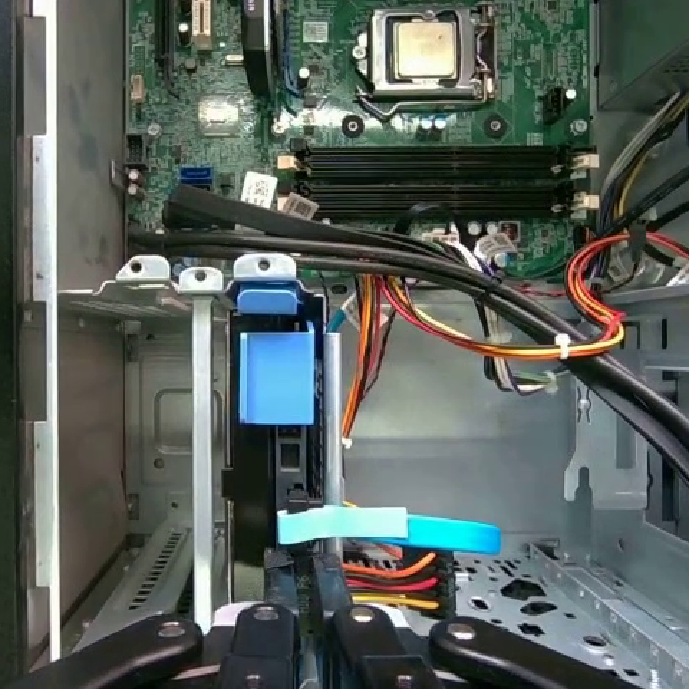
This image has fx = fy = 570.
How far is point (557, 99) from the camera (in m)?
0.287
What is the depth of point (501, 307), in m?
0.235
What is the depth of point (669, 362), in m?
0.238
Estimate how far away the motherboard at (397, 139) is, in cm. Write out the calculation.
True span ~ 24.3 cm
Edges: (128, 139), (590, 139)
Span in the image = 590 - 128 = 462 px
Depth = focal length * true span / span in the image = 570 * 24.3 / 462 = 30.0 cm
